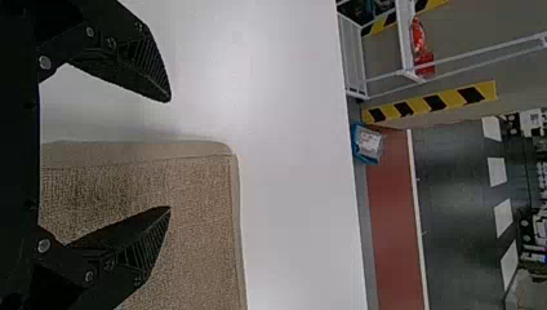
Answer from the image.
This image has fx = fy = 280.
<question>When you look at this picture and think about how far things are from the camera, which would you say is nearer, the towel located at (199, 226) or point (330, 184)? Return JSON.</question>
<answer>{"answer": "towel located at (199, 226)"}</answer>
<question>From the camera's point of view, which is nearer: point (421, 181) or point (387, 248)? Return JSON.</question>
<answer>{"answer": "point (387, 248)"}</answer>
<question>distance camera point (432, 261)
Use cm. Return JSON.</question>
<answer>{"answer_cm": 279}</answer>
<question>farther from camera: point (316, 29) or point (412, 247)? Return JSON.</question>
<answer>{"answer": "point (412, 247)"}</answer>
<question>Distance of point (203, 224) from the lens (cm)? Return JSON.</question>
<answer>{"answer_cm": 24}</answer>
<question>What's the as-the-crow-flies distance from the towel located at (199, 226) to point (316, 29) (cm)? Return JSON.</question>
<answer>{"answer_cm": 30}</answer>
